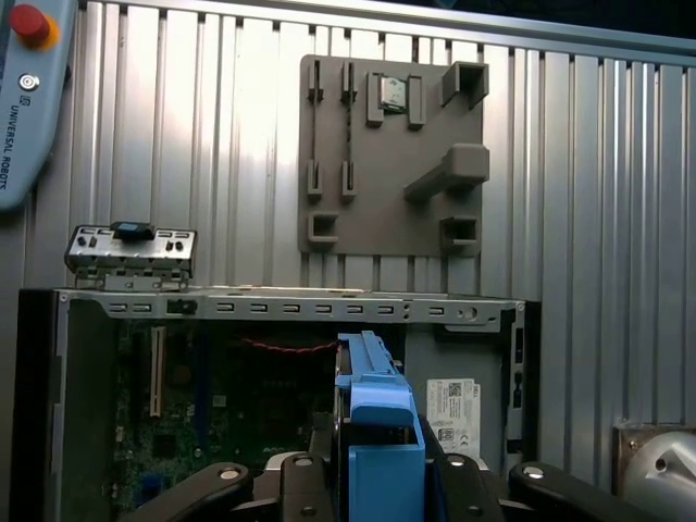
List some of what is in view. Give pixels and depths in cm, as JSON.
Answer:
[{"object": "grey fixture plate", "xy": [392, 151], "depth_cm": 47.8}, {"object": "pendant", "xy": [27, 87], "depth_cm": 40.0}]

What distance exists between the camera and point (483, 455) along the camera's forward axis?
1.071 feet

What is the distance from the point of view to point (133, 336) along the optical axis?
42.4 centimetres

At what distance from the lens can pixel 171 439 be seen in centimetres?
42.6

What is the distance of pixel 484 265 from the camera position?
1.640 ft

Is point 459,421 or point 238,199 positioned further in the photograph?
point 238,199

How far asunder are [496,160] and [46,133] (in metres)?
0.473

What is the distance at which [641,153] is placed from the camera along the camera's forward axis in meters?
0.535

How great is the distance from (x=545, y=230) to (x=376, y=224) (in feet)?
0.683

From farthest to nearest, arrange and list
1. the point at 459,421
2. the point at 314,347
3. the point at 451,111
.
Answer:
the point at 451,111
the point at 459,421
the point at 314,347

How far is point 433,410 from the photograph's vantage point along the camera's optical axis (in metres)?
0.323

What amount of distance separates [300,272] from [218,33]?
0.901 feet

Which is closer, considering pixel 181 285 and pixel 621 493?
pixel 181 285

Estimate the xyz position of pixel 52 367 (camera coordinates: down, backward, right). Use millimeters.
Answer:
(65, -275, -191)

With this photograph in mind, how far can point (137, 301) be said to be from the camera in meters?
0.279

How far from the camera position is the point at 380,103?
46.7cm

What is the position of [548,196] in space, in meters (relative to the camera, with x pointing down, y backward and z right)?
(-0.085, -0.515, 0.241)

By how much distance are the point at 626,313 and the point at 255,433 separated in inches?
18.16
